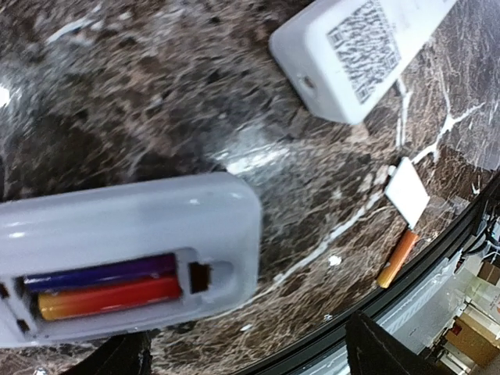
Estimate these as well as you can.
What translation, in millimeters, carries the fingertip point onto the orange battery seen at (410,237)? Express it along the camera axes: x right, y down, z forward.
(110, -21, 63)
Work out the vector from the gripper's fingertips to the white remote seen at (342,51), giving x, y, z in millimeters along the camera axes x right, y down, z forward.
(25, -92, -28)
